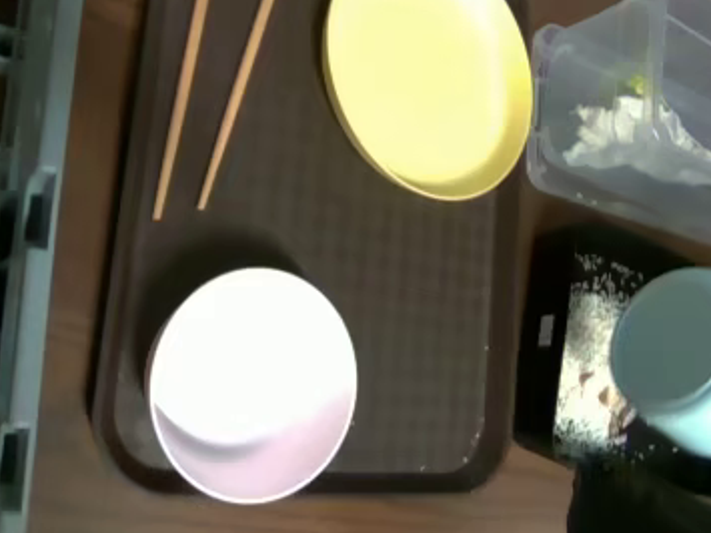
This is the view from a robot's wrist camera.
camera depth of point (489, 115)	50 cm
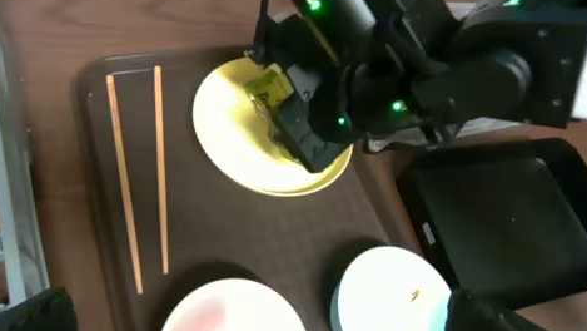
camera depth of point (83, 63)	44 cm
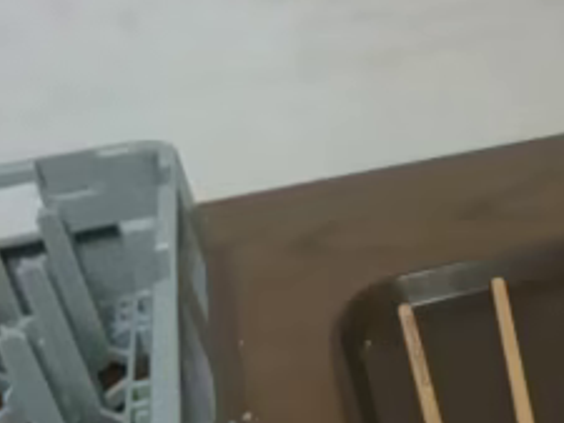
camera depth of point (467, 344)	40 cm
